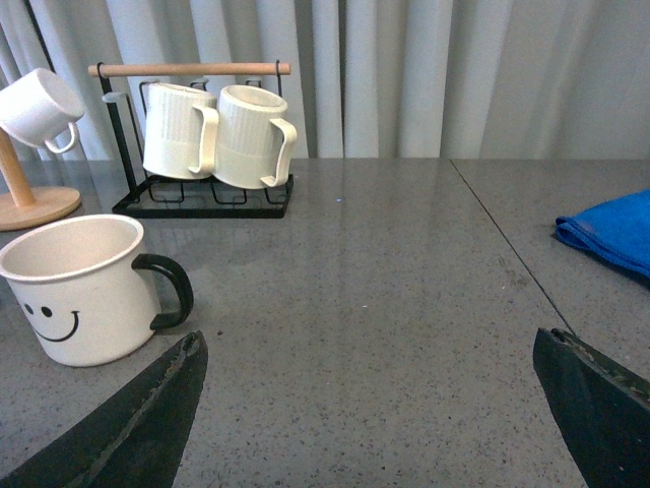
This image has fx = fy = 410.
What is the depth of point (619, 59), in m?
0.67
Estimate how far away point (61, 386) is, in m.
0.29
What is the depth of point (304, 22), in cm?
65.2
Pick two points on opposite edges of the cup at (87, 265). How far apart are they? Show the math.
Real size: about 11.8 cm
Opposite edges: (62, 221), (135, 347)
Size in the image = sqrt((135 - 62)^2 + (347 - 221)^2) = 146 px
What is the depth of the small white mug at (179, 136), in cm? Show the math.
Real size: about 10.4 cm
Opposite edges: (177, 177), (183, 86)
Size in the image = sqrt((183 - 177)^2 + (177 - 86)^2) = 91 px
Depth = focal length * real size / size in the image = 410 * 10.4 / 91 = 46.9 cm
